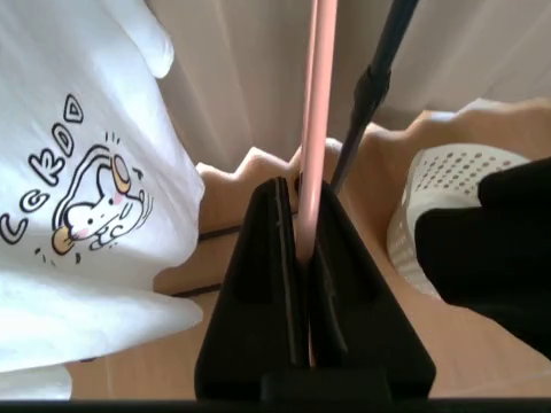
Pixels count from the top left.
Question: How far back from the lens is point [110, 325]?
[A] 23.6 centimetres
[B] 46.4 centimetres
Answer: B

Question: If you measured straight from point [195, 345] to point [365, 157] with a ruler, what would you get?
[A] 80.1 centimetres
[B] 36.9 centimetres
Answer: A

Question: For this image, determine the depth of point [365, 157].
[A] 76.0 centimetres
[B] 46.9 centimetres
[C] 123.0 centimetres
Answer: C

Question: What's the z-distance of point [499, 347] from the camera?
[A] 64.6 centimetres
[B] 106.2 centimetres
Answer: B

Question: Which is at a greater distance from the camera, point [375, 163] or point [118, 269]?
[A] point [118, 269]
[B] point [375, 163]
Answer: B

Question: please estimate depth for point [398, 158]
[A] 400.4 centimetres
[B] 221.6 centimetres
[C] 67.8 centimetres
[D] 122.6 centimetres
Answer: D

Question: Looking at this photo, what's the depth of point [195, 345]?
[A] 109.5 centimetres
[B] 66.7 centimetres
Answer: A

Question: Taking depth into account, what's the distance between point [110, 325] and point [118, 269]?
[A] 13.6 centimetres
[B] 98.6 centimetres
[C] 50.9 centimetres
[D] 26.3 centimetres
Answer: A

